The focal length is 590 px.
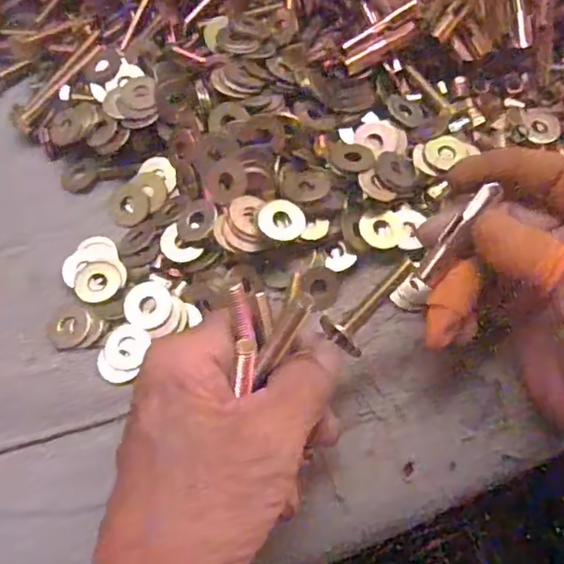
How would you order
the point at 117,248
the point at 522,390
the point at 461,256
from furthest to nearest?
the point at 117,248, the point at 522,390, the point at 461,256

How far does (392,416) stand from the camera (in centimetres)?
26.2

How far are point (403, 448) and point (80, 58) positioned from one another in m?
0.260

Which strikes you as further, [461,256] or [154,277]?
[154,277]

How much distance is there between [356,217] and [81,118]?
0.151 m

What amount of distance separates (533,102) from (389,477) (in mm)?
209

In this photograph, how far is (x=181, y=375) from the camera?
0.201 m

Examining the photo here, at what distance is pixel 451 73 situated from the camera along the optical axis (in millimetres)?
307

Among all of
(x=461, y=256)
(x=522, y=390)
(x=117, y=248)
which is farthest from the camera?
(x=117, y=248)

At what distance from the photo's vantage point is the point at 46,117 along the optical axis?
308 millimetres

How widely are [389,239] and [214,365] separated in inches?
4.51

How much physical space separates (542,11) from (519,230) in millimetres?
159

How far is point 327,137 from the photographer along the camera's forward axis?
28.6 cm

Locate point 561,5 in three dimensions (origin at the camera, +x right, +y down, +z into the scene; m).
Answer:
(0.149, -0.148, 0.305)

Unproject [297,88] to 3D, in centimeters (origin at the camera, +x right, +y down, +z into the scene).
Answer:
(0.7, -9.5, 28.6)

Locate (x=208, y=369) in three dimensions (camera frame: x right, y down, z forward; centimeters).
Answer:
(-2.5, 3.0, 20.4)

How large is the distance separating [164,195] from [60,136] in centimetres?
6.6

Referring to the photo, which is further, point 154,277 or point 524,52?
point 524,52

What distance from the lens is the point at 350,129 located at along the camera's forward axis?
29.3 cm

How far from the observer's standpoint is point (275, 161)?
0.905 ft

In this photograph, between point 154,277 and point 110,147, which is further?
point 110,147

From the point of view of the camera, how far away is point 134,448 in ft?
0.633

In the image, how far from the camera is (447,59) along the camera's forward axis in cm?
30.5
